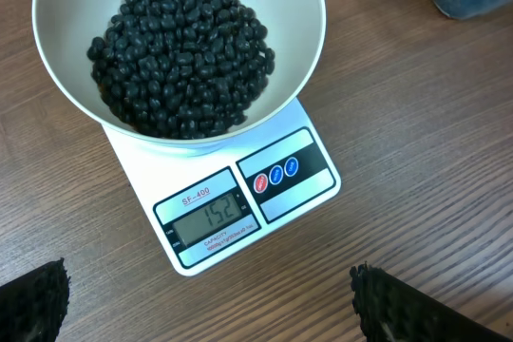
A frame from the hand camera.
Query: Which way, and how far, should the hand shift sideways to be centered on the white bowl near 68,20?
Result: left 0.098 m
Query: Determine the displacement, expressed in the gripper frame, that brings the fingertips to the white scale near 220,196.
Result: right 0.002 m, down 0.052 m, forward 0.138 m
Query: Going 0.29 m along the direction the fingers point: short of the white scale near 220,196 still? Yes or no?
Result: no
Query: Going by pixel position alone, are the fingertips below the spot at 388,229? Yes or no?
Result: yes
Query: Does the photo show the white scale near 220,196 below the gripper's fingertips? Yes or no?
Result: no
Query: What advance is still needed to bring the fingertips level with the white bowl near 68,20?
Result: 0.152 m
